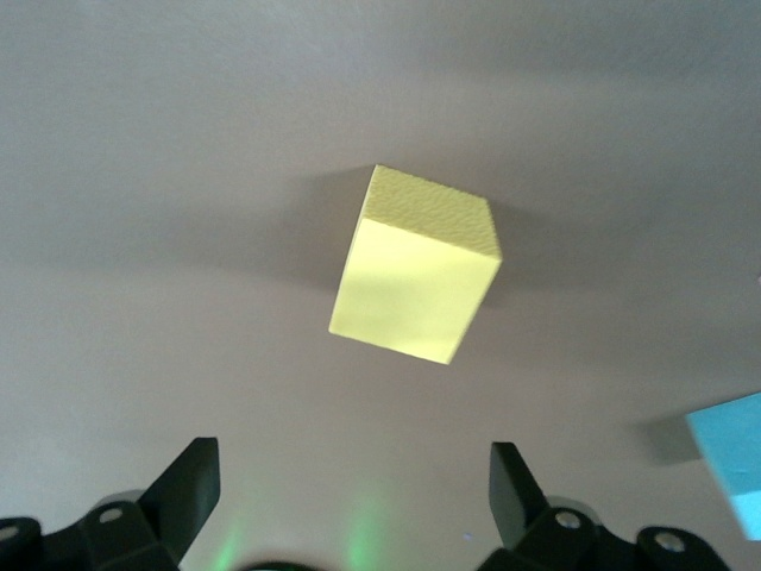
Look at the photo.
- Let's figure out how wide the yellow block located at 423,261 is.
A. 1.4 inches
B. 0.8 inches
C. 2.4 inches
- C
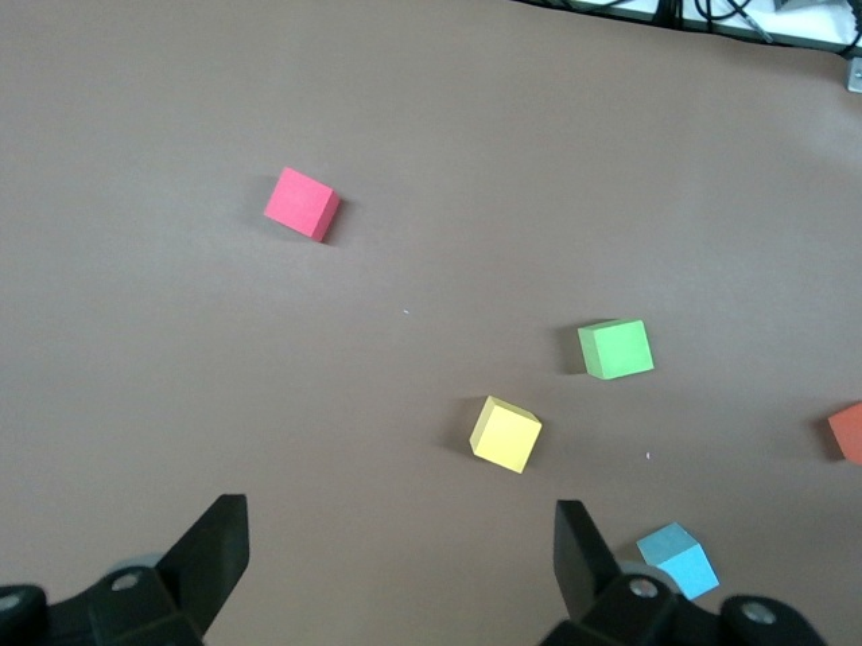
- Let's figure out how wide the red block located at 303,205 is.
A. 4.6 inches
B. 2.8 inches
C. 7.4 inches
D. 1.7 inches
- B
